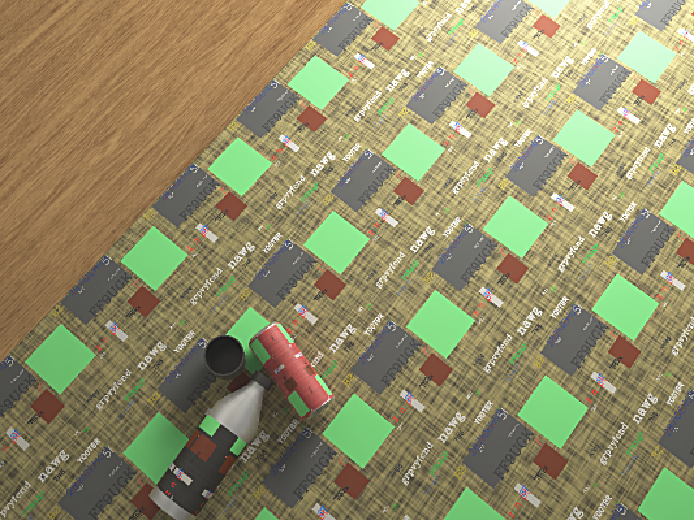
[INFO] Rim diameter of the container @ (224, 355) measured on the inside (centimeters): 5.0
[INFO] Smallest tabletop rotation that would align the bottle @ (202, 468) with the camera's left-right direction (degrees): 56
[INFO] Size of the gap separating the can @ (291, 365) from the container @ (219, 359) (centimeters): 0.9
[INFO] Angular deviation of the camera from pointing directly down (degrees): 16
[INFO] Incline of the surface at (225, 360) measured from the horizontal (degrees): 0
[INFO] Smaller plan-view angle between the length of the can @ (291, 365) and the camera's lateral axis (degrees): 52
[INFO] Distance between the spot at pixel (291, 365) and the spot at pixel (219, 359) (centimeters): 11.4
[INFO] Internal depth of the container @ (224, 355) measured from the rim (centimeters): 5.7
